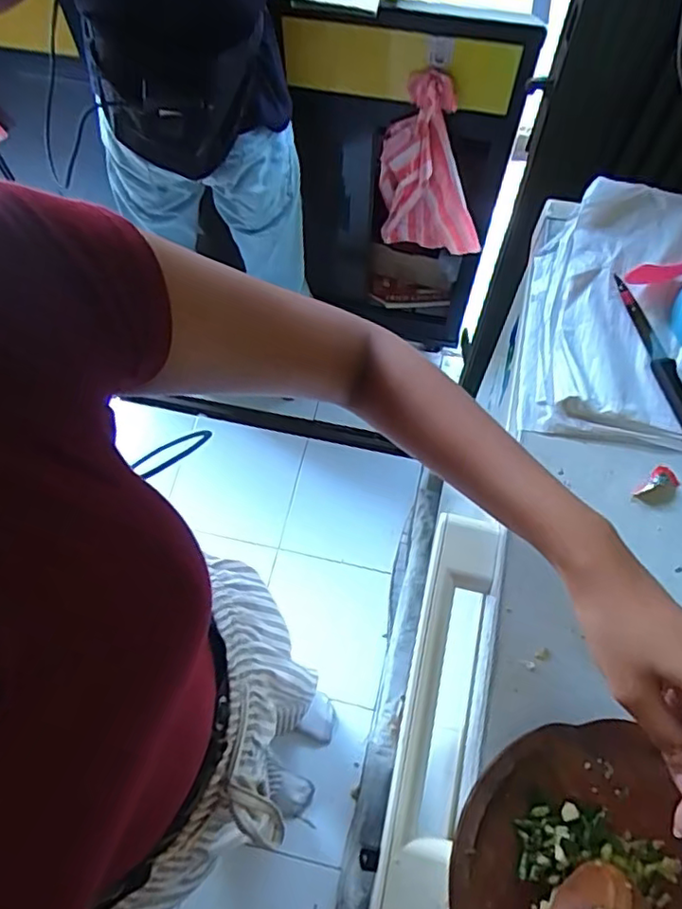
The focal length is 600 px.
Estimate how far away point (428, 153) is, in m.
1.078
